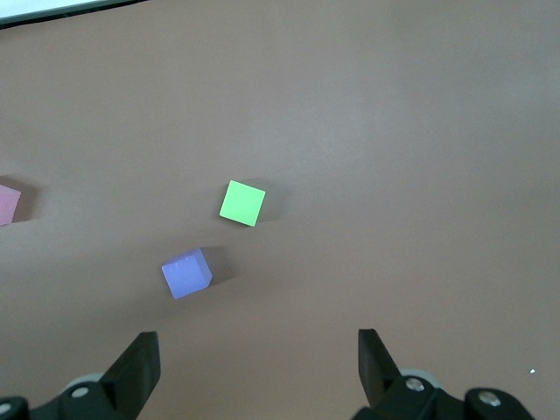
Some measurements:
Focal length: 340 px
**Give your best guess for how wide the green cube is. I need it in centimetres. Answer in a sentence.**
The physical width of the green cube comes out to 6.0 centimetres.

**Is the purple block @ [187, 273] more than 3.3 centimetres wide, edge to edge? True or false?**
true

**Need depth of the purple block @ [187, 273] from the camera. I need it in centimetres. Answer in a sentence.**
The distance between the lens and the purple block @ [187, 273] is 55.2 centimetres.

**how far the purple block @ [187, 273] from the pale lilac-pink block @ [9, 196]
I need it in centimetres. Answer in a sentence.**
A string stretched from the purple block @ [187, 273] to the pale lilac-pink block @ [9, 196] would measure 33.3 centimetres.

